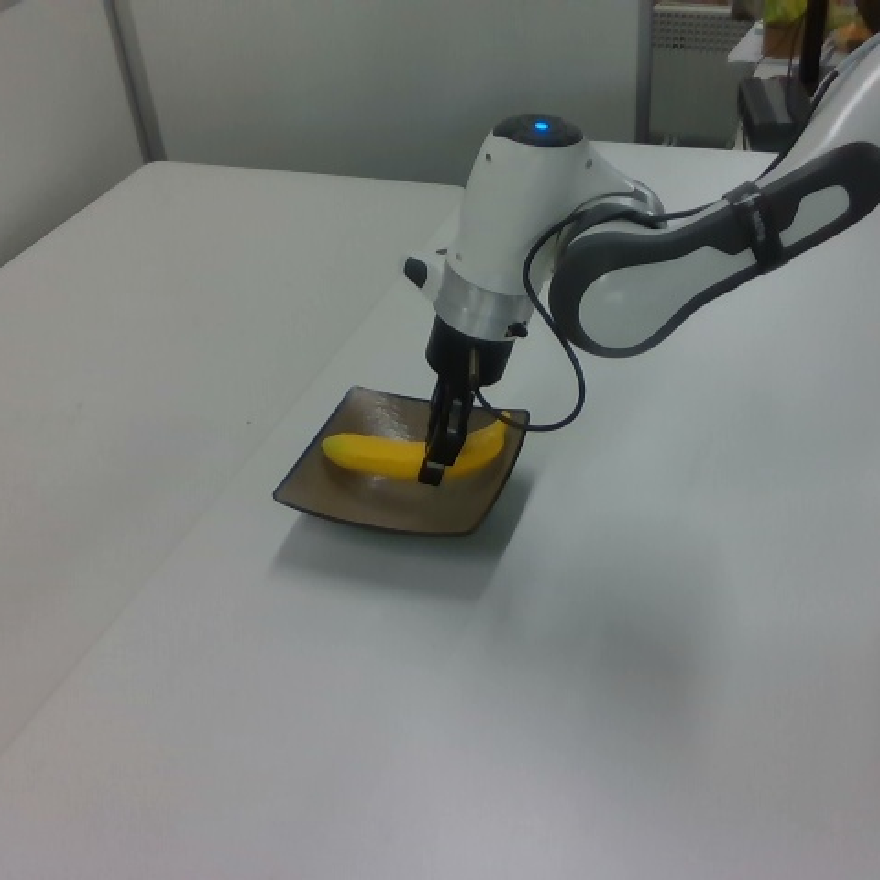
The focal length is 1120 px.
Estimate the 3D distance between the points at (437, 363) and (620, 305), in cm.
21.6
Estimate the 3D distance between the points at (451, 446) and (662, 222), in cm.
26.9
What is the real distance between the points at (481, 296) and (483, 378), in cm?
8.9
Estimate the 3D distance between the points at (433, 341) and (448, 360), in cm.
2.4
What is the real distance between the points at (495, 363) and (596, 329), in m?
0.161
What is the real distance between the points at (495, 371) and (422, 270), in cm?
11.0
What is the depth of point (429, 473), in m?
1.065
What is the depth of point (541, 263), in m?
0.933
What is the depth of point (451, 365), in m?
0.984
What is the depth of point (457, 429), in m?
0.992
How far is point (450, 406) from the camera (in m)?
1.006
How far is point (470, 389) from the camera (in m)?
0.996
